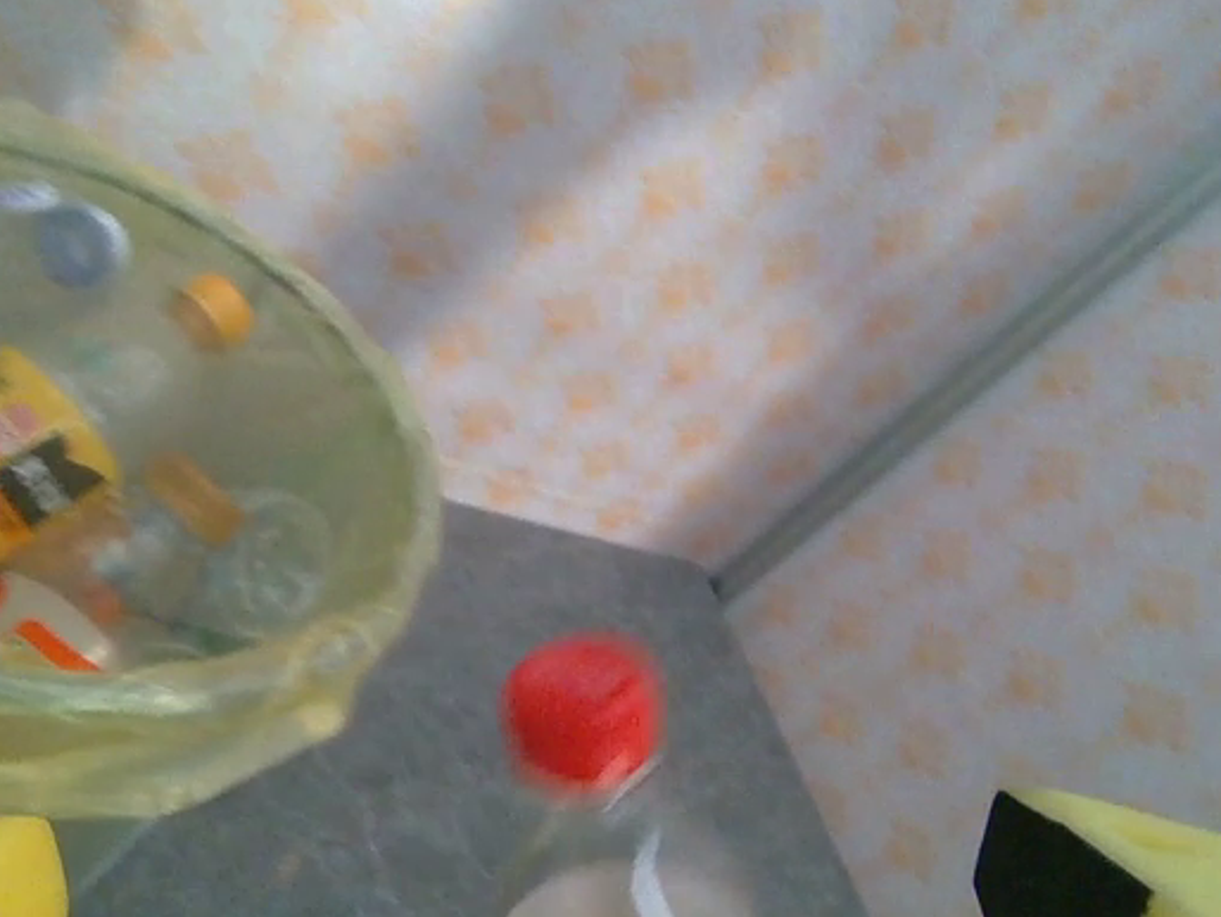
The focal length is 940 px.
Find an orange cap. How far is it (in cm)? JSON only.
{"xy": [212, 310], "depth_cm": 35.8}
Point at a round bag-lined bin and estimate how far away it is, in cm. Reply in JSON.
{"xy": [48, 388], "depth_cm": 31.2}
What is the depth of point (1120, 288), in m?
0.829
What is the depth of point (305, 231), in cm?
62.7
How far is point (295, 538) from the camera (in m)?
0.396
